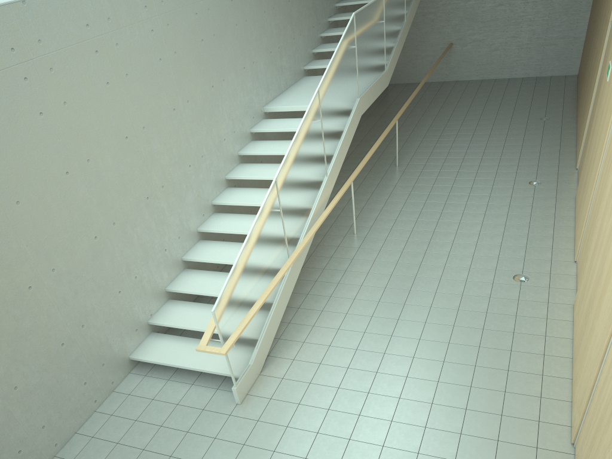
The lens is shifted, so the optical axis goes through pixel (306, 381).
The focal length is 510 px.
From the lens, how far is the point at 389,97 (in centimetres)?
1301

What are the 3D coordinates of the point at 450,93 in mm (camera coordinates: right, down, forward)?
(3567, -7116, 12547)

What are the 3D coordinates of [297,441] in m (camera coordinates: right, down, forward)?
(-0.08, 0.57, 4.85)

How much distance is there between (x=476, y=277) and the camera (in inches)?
256

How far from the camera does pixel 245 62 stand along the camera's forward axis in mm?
7240

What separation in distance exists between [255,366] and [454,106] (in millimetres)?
9686

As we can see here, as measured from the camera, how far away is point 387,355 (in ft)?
18.4

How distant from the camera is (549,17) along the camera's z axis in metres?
11.8

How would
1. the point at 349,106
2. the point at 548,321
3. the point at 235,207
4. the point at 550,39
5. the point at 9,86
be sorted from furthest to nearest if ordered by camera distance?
the point at 550,39, the point at 235,207, the point at 349,106, the point at 548,321, the point at 9,86

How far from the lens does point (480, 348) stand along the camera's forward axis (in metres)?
5.49

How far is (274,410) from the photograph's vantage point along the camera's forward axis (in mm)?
5200

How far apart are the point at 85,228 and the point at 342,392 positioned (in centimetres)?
305

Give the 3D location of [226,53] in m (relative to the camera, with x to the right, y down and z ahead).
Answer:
(-1.07, -4.38, 6.78)

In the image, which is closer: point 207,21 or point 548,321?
point 548,321

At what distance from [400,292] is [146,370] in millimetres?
3271

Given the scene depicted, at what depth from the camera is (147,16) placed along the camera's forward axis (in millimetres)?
5370

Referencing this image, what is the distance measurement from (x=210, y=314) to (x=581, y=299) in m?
4.07

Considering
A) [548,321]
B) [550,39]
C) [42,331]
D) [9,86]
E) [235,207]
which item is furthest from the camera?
[550,39]

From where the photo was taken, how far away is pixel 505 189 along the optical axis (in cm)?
824

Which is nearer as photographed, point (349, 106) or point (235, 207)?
point (349, 106)

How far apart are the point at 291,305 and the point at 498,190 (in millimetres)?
4279

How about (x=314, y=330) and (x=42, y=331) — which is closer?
(x=42, y=331)

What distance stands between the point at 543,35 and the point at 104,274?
12455mm
